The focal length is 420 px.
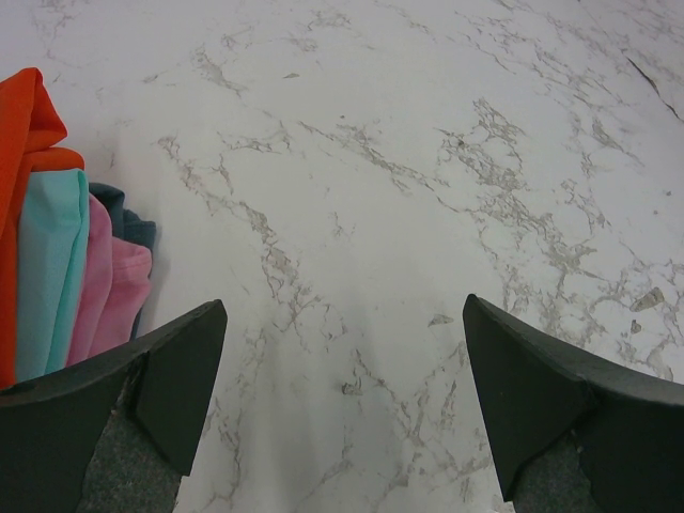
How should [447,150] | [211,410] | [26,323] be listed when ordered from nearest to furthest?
[26,323] < [211,410] < [447,150]

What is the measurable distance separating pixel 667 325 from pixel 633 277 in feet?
0.106

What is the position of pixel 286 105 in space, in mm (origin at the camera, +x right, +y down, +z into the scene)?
(-46, -116, 318)

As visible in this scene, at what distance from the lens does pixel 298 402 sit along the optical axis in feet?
0.683

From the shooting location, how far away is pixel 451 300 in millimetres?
240

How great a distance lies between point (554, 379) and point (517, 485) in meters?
0.037

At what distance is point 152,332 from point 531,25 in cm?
42.7

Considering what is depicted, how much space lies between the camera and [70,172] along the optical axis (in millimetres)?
183

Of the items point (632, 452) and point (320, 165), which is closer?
point (632, 452)

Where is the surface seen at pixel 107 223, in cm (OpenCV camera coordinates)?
(-12.0, -1.7, 20.7)

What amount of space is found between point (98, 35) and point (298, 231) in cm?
26.8

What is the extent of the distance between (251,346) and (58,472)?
0.519 feet

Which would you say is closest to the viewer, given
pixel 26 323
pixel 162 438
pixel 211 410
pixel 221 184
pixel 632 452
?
pixel 632 452

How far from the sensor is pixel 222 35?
360mm

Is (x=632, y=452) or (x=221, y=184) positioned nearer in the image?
(x=632, y=452)

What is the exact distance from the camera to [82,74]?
327 mm

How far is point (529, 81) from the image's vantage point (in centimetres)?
34.4

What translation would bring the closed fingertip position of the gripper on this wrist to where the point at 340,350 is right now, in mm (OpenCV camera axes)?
(-2, 30, 73)

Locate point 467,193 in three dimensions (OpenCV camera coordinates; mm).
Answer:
(80, -43, 280)

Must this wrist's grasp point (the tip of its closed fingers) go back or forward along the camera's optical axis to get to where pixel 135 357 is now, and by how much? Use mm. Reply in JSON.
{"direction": "back", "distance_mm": 57}

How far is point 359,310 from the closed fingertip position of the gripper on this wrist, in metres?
0.087

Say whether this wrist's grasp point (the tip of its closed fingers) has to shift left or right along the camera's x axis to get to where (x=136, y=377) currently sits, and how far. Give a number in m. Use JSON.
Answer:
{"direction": "left", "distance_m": 0.042}

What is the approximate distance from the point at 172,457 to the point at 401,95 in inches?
11.75

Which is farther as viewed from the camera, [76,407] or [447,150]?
[447,150]

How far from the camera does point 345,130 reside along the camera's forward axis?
1.003 ft

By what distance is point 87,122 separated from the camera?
0.301 meters

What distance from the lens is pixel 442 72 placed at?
345 mm
